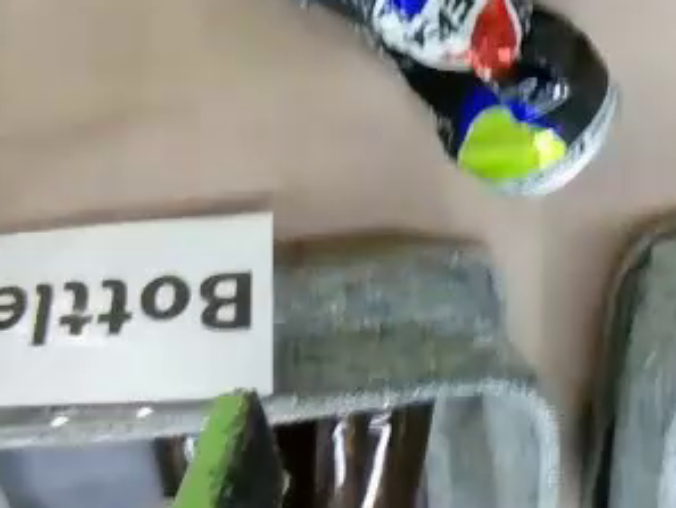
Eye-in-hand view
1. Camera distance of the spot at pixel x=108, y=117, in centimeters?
28.2cm.
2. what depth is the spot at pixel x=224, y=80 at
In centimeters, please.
27.8cm.
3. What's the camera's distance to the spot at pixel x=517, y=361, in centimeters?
27.4cm.
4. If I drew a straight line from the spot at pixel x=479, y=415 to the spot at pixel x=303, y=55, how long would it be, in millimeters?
162mm.
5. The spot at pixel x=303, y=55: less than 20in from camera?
Yes.
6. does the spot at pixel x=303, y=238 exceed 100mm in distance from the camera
Yes.
